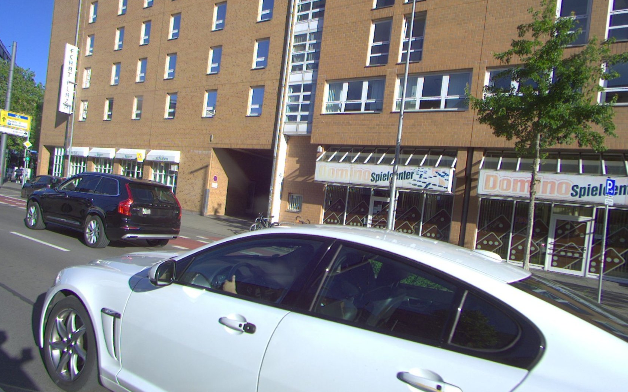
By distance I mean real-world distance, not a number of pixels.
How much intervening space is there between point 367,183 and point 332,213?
3190 millimetres

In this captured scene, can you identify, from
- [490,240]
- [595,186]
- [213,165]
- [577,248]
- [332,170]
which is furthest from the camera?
[213,165]

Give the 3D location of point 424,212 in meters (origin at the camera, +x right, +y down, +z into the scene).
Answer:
(5.22, 0.77, 17.48)

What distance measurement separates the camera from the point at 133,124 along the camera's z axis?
2805cm

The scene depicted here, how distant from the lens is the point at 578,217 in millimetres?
14473

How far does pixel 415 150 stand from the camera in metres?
17.9

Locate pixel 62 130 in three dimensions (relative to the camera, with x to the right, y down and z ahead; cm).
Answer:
(-2318, -584, 3362)

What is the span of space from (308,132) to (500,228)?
1047 centimetres

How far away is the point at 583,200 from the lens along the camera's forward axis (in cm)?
1329

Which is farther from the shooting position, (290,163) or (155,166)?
(155,166)

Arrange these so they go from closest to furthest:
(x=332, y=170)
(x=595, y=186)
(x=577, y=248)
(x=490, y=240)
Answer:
1. (x=595, y=186)
2. (x=577, y=248)
3. (x=490, y=240)
4. (x=332, y=170)

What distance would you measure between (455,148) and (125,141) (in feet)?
79.1

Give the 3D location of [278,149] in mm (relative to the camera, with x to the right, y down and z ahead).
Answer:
(-2015, -2535, 20943)

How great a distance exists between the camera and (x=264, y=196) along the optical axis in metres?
28.9

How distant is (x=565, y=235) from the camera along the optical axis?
576 inches

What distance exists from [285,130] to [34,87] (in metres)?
75.6

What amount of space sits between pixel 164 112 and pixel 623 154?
84.4ft

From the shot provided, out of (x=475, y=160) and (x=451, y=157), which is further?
(x=451, y=157)

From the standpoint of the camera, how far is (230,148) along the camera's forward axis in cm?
2279

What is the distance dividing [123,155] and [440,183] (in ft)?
76.4

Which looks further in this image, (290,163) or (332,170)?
(290,163)

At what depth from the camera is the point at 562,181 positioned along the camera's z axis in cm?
1367

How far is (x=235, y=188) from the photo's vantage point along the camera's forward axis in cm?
2566
